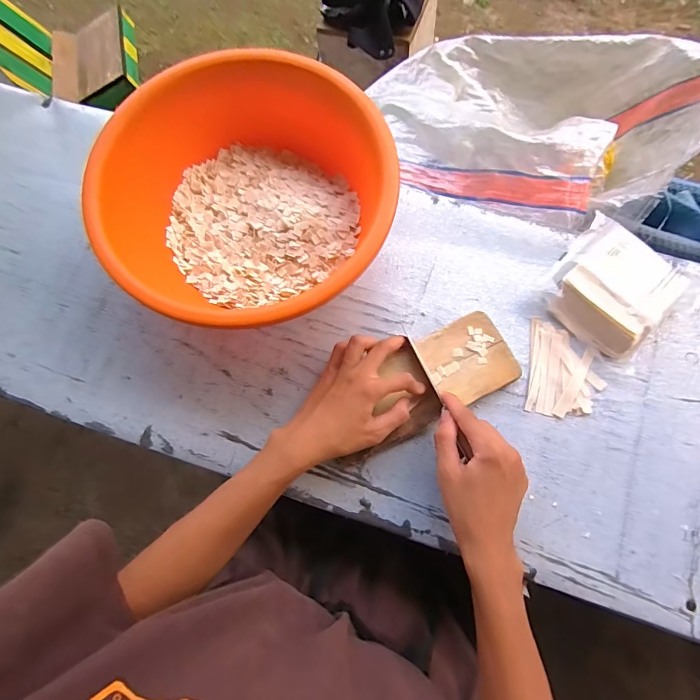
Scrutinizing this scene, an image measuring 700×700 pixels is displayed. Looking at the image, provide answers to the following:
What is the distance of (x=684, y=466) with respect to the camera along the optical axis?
422 mm

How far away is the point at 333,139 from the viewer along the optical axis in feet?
1.59

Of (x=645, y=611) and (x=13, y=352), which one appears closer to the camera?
(x=645, y=611)

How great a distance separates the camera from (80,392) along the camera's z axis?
0.47m

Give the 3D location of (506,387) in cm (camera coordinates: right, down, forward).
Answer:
(17.7, 4.3, 45.0)

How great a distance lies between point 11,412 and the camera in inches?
45.39

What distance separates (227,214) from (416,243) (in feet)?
0.79

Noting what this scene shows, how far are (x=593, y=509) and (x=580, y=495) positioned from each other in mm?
18

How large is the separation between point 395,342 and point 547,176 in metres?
0.33

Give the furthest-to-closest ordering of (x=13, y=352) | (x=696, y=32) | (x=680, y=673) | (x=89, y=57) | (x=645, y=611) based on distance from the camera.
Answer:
1. (x=696, y=32)
2. (x=89, y=57)
3. (x=680, y=673)
4. (x=13, y=352)
5. (x=645, y=611)

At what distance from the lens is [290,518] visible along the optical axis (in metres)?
0.51

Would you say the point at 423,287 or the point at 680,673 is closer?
the point at 423,287

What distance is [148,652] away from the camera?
0.25m

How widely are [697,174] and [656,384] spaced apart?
1455 mm

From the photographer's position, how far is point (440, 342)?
45.8cm

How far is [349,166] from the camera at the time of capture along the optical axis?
1.588ft

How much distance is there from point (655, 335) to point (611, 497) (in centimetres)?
19.2

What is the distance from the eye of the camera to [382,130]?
406 millimetres

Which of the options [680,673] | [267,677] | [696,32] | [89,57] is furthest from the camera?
[696,32]

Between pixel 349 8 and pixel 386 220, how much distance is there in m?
1.01

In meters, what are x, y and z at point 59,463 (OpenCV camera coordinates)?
(-0.857, 0.334, 1.174)

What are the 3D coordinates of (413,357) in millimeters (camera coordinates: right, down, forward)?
(71, 9, 450)

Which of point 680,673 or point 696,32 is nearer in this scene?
point 680,673
